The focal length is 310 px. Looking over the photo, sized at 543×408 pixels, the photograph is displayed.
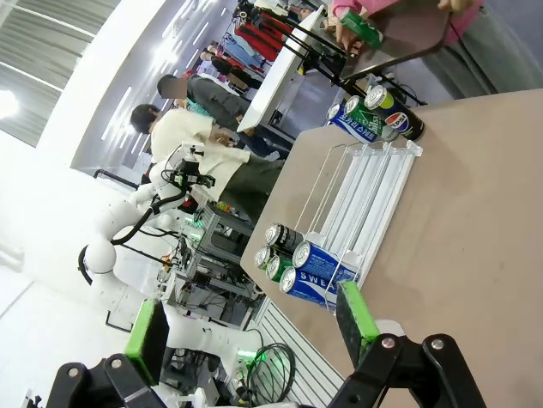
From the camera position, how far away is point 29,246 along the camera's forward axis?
11.599ft

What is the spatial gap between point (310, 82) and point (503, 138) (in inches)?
155.73

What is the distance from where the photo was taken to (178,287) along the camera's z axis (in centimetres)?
302.8

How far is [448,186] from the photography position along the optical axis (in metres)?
0.493

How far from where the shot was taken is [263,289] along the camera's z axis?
0.943 metres

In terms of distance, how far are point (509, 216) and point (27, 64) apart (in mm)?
5701

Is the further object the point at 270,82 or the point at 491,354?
the point at 270,82

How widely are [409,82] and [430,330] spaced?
215.6cm

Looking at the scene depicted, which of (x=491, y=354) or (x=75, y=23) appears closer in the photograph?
(x=491, y=354)

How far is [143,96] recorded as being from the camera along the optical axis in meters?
5.181

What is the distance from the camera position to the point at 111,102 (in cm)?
432.7

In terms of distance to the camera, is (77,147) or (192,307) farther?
(77,147)

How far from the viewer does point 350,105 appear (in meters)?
0.658

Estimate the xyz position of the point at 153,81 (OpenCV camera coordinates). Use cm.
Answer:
(-217.0, -227.9, 519.8)

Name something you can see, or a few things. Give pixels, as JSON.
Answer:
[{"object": "tray", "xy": [409, 37]}]

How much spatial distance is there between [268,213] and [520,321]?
95.4 cm

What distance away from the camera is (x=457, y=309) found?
382mm

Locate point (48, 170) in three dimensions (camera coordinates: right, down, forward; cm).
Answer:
(-322.7, -50.6, 369.2)
